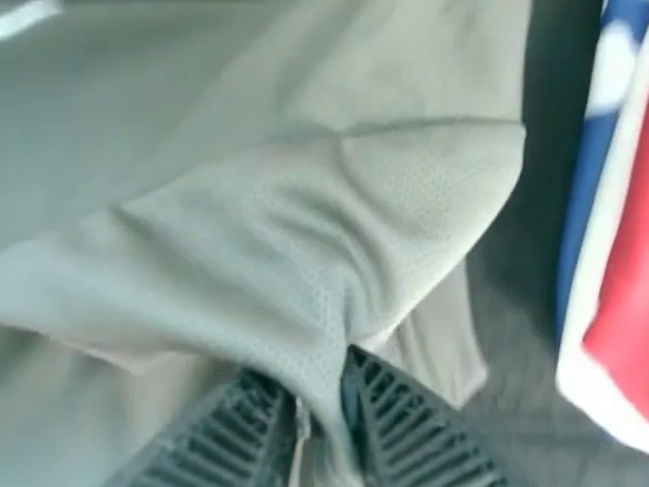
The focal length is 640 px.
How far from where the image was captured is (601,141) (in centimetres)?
18.5

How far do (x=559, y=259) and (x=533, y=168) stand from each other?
0.031 metres

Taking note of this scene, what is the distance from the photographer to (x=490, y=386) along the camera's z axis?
0.215 m

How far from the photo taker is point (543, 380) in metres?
0.213

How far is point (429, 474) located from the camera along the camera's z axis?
92 mm

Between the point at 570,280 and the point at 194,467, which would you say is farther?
the point at 570,280

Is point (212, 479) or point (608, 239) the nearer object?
point (212, 479)

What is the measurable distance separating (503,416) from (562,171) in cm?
8.5

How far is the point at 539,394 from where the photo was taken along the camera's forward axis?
214mm

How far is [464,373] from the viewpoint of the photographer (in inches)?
8.36

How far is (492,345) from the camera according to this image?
21.3cm

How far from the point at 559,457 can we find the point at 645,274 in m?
0.095

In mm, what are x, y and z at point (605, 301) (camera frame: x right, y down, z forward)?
(70, 14, 156)

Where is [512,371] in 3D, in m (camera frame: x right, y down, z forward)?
(0.063, 0.043, 0.213)

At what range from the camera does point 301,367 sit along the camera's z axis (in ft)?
0.388

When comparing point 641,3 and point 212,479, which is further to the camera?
point 641,3

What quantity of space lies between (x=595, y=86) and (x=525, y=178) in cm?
3.4

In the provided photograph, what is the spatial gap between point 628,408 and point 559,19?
11.9 centimetres

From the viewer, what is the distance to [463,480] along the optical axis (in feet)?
0.297

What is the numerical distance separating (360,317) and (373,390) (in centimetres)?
1.9

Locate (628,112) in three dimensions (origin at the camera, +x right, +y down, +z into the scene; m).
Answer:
(0.082, -0.036, 0.171)
